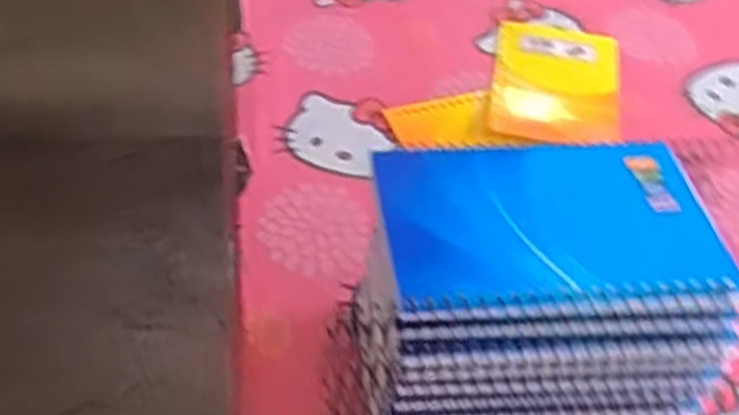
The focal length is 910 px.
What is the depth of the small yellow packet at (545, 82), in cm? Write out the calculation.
Endpoints: (488, 89), (620, 89)
Actual size: about 8.9 cm
Apparent size = 620 - 488 = 132 px
Distance = focal length * actual size / apparent size = 910 * 8.9 / 132 = 61.4 cm
